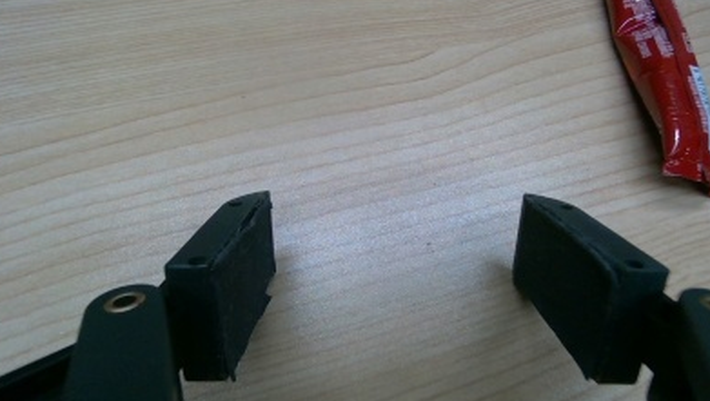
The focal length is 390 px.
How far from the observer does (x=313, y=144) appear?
0.126 metres

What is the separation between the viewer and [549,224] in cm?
7.6

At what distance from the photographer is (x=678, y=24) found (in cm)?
14.3

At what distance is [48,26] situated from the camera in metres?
0.154

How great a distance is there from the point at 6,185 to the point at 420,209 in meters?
0.123

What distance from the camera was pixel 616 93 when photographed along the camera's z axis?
0.457 feet

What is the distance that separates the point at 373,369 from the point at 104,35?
15.7cm

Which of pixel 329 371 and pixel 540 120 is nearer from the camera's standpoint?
pixel 329 371

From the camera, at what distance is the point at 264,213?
0.257 ft

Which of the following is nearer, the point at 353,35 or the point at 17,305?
the point at 17,305

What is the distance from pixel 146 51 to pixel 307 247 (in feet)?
0.338

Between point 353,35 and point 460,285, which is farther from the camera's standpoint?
point 353,35

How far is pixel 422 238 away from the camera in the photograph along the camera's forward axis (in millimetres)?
110

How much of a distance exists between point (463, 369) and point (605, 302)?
0.042 meters

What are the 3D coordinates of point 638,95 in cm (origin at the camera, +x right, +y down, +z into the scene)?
(10.2, -3.8, 13.9)

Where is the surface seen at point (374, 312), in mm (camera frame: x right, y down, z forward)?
(5, 28, 99)

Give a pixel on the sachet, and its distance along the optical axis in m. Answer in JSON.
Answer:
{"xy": [667, 80], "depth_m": 0.130}

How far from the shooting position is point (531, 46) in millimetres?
151
